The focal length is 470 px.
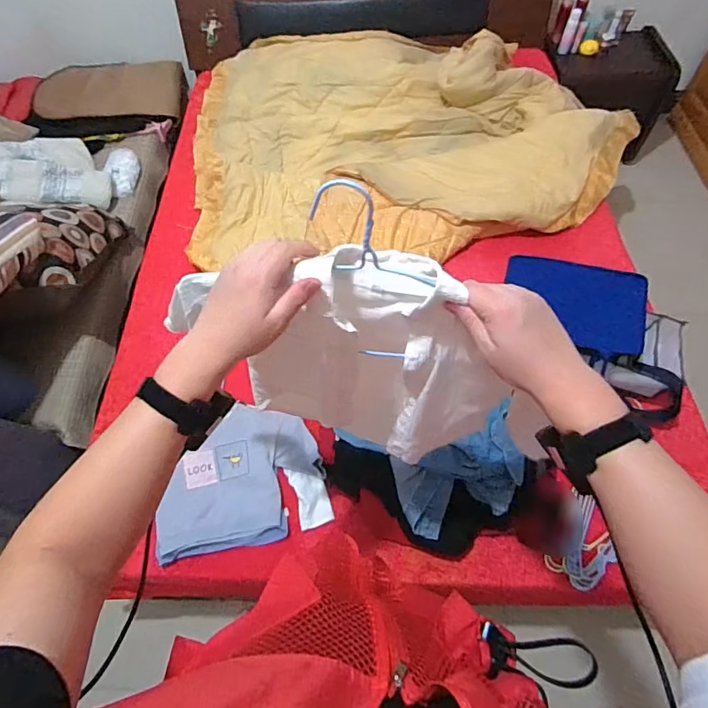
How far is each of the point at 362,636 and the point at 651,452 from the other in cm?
28.6

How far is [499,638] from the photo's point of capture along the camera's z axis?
550mm

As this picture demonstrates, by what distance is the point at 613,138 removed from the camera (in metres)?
1.588

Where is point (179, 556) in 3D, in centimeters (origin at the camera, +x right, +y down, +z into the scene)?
(-38.6, 44.0, 104.3)

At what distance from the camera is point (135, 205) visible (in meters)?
1.736

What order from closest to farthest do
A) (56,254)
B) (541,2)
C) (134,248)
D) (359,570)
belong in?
(359,570) → (56,254) → (134,248) → (541,2)

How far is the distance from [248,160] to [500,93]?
93.7cm

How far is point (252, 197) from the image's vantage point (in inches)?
61.32

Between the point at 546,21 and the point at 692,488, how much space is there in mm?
2324

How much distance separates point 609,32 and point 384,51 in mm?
1051

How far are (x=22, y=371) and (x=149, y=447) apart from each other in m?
1.095

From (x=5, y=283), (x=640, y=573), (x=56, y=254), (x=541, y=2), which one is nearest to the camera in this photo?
(x=640, y=573)

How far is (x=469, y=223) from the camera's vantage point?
1409 mm

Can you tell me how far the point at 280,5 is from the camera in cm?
193.0

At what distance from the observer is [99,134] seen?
6.048 feet

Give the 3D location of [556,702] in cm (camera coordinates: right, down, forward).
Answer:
(49.9, 86.6, 127.7)

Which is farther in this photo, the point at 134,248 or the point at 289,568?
the point at 134,248

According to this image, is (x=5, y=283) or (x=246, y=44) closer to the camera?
(x=5, y=283)

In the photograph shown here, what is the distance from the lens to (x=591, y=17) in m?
2.068

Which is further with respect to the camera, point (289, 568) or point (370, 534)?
point (370, 534)

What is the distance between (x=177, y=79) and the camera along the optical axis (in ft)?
6.908

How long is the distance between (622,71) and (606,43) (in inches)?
6.16

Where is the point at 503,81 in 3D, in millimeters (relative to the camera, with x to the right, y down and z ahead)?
(522, -963, 1640)
